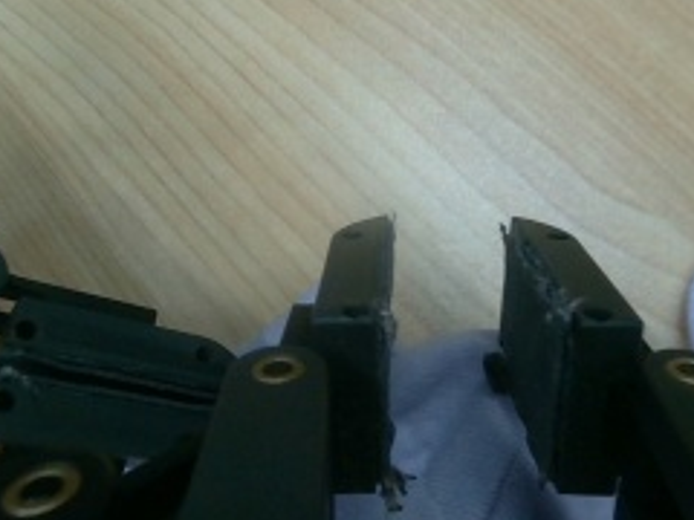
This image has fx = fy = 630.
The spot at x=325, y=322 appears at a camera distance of 74 millimeters.
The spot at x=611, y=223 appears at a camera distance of 128 millimeters.
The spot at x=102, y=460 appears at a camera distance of 62 millimeters.
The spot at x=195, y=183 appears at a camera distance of 146 millimeters.
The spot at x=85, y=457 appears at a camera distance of 62 millimeters.
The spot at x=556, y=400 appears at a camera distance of 75 millimeters.
